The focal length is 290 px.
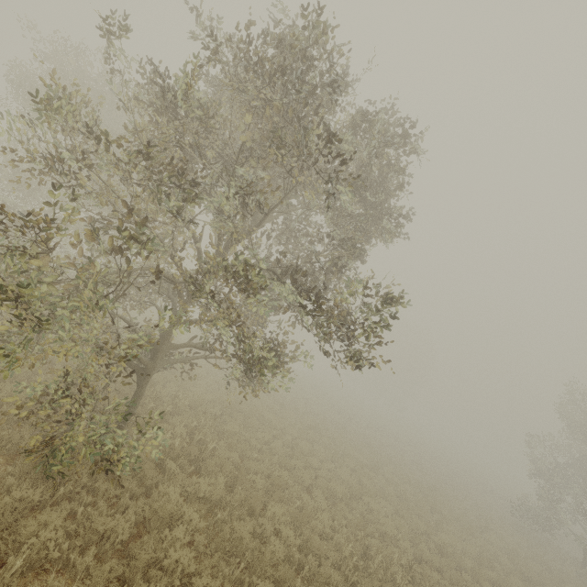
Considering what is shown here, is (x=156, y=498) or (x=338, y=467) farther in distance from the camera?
(x=338, y=467)

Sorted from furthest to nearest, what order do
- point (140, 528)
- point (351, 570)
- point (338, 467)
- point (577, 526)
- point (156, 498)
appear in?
point (577, 526)
point (338, 467)
point (351, 570)
point (156, 498)
point (140, 528)

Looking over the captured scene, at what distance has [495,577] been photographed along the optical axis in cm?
1130

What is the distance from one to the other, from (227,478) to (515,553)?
17.8 metres

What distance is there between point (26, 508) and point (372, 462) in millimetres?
16979

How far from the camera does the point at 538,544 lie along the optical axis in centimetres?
1989

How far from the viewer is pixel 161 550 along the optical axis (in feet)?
17.6

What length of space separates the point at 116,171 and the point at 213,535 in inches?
290

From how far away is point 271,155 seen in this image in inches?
210

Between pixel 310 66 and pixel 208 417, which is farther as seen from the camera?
pixel 208 417

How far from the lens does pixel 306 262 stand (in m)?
7.62

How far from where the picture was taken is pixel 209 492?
7.24 metres

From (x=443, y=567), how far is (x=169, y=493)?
10.2 meters

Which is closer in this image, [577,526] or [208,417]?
[208,417]

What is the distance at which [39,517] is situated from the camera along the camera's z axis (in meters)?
4.55

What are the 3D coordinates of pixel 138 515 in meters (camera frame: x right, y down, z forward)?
(-3.22, 4.64, 6.12)

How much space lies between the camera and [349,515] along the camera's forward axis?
1012cm

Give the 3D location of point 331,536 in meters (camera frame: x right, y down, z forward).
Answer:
(1.14, 7.27, 8.80)

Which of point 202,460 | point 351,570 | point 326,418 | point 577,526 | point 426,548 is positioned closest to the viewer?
point 351,570

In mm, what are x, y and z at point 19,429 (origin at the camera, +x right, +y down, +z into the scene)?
(-6235, 3102, 6684)

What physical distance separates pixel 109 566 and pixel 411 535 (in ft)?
37.2
